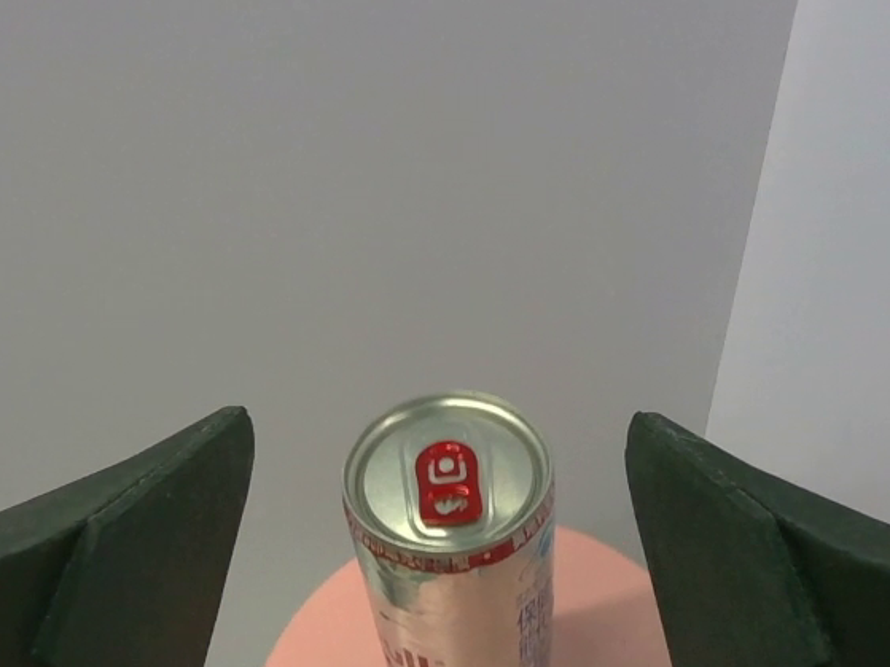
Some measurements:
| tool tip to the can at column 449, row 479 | 0.020 meters. |
